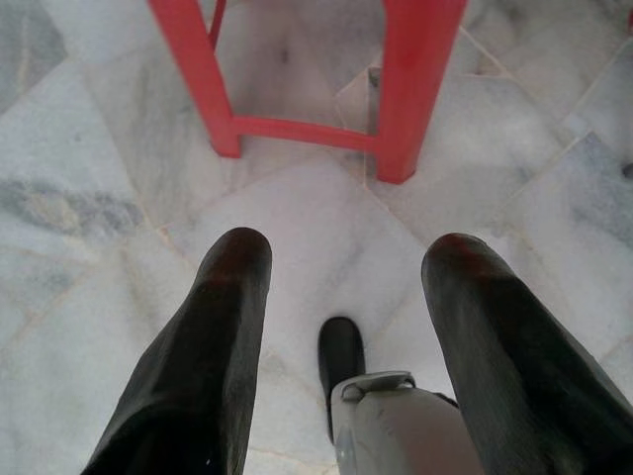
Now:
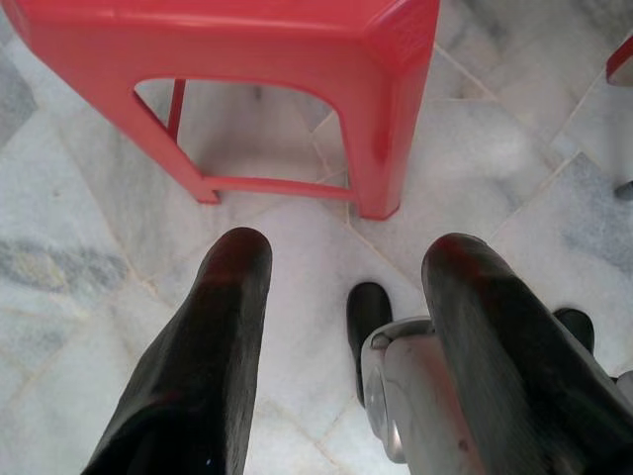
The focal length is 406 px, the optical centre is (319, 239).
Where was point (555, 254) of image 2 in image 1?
[564, 227]
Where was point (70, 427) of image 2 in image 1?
[69, 372]
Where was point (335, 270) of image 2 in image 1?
[349, 229]
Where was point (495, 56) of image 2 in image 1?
[512, 38]
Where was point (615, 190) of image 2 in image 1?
[623, 169]
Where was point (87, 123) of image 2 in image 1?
[115, 73]
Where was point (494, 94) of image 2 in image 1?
[510, 73]
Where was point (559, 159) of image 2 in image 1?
[570, 137]
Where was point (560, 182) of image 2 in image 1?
[570, 159]
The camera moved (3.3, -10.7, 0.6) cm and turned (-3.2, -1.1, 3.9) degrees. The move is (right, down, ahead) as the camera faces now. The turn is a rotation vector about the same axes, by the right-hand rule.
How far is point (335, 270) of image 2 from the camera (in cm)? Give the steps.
Match in image 1: (349, 229)
Lens distortion: small
Without the rotation = (349, 229) rotated by (3.2, 1.1, -3.9) degrees = (355, 204)
Disparity in y = 204 - 270 = -66 px
Pixels from centre = 204 - 239 = -35 px
Depth = (focal length * move down - pixels from centre * move ahead) / disparity = (406 * (-10.7) - (-35) * 0.6) / (-66) = (-4344.2 - (-21)) / (-66) = -4323.2 / (-66) = 65.5 cm
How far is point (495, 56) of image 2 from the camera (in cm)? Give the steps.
Match in image 1: (512, 38)
Lens distortion: small
Without the rotation = (512, 38) rotated by (3.2, 1.1, -3.9) degrees = (512, -7)
Disparity in y = -7 - 56 = -63 px
Pixels from centre = -7 - 239 = -246 px
Depth = (focal length * move down - pixels from centre * move ahead) / disparity = (406 * (-10.7) - (-246) * 0.6) / (-63) = (-4344.2 - (-147.6)) / (-63) = -4196.6 / (-63) = 66.6 cm
